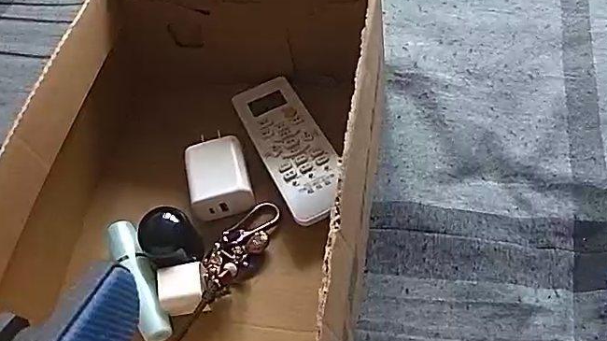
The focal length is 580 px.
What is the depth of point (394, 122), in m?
0.435
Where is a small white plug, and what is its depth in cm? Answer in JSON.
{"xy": [180, 288], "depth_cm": 32.5}
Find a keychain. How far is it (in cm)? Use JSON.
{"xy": [239, 248], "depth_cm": 35.7}
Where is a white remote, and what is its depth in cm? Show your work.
Pixel: (290, 149)
Edges: (264, 166), (323, 134)
Size in the image = sqrt((323 - 264)^2 + (166 - 134)^2) = 67 px
Actual size: about 4.7 cm
Depth = focal length * actual size / size in the image = 580 * 4.7 / 67 = 40.7 cm
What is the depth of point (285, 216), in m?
0.383
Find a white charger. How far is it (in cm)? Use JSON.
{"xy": [216, 176], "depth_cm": 37.6}
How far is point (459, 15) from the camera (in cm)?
50.7
